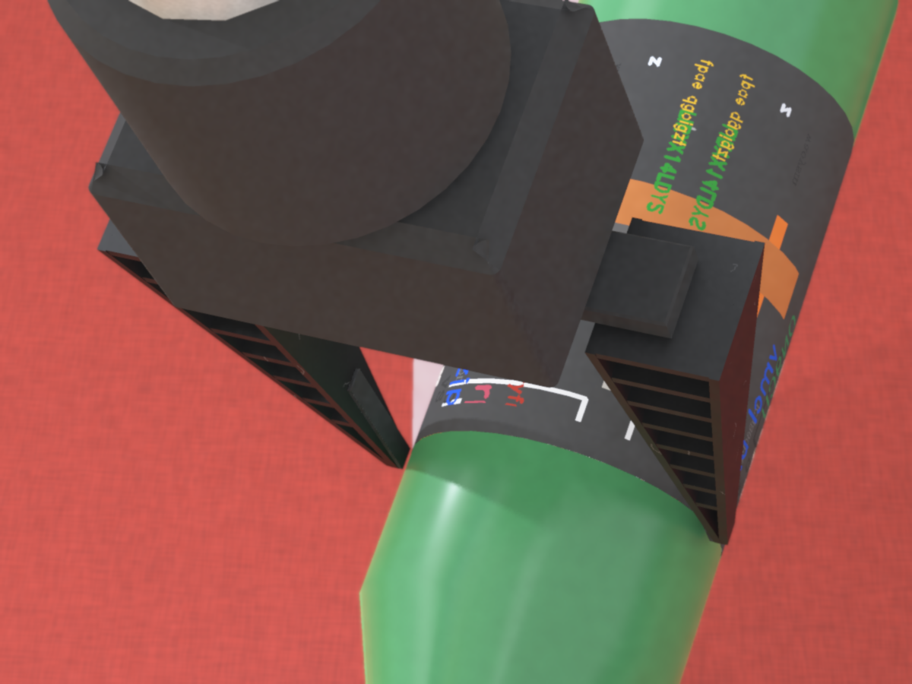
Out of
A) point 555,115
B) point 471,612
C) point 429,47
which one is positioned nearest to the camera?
point 429,47

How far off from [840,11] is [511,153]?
218 mm

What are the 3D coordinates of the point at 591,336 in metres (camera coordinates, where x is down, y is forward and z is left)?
(-0.001, 0.537, -0.025)

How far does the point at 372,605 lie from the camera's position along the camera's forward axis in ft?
2.116

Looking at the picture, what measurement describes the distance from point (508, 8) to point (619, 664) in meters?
0.182

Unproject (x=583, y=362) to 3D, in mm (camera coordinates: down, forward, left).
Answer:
(4, 642, -28)

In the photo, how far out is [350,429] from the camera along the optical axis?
0.657m

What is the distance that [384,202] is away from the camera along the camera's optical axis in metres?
0.478

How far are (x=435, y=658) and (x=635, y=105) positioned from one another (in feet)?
0.455

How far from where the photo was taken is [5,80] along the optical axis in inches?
84.03

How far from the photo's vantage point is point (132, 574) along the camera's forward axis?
1.804 m

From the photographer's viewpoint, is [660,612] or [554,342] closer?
[554,342]

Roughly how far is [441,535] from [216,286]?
0.121m

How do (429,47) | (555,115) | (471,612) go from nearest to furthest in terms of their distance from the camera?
(429,47), (555,115), (471,612)

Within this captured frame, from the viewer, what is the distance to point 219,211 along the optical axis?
19.05 inches

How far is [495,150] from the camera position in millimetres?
489

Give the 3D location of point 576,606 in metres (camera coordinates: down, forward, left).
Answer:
(0.057, 0.623, -0.026)

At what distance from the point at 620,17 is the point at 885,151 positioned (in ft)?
4.735

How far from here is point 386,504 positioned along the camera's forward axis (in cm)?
184.9

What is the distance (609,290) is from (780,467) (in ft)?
4.463

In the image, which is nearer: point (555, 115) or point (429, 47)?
point (429, 47)

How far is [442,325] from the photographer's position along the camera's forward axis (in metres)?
0.512
